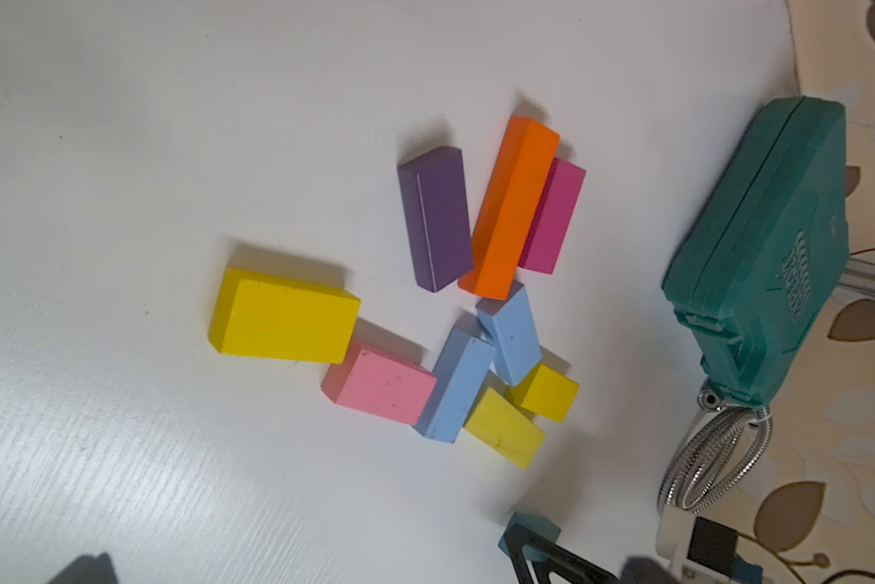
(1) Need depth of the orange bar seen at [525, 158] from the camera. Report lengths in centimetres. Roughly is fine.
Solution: 27 cm
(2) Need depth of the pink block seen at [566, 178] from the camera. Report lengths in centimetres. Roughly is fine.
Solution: 29 cm
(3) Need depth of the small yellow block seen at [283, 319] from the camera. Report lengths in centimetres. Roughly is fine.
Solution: 21 cm
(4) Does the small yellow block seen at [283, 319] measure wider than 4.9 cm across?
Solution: no
